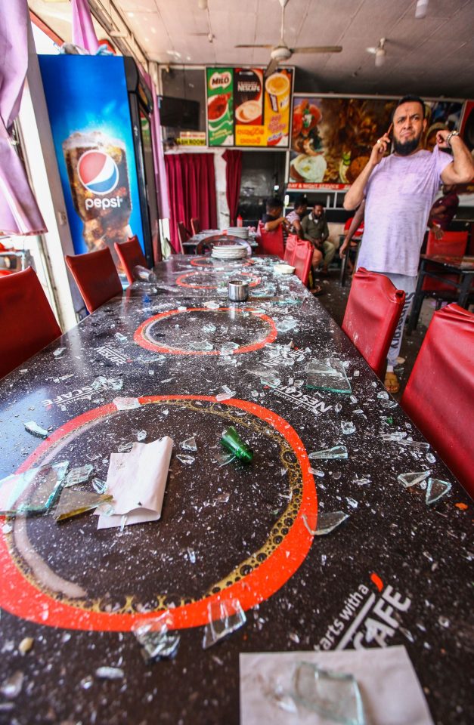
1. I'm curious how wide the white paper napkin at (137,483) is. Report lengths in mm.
88 mm
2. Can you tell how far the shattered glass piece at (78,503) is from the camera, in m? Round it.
0.56 m
